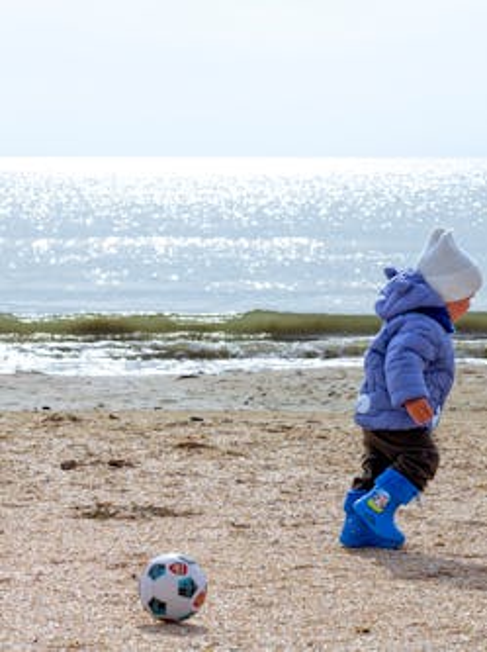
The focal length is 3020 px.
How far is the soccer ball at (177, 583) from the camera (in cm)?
1094.4
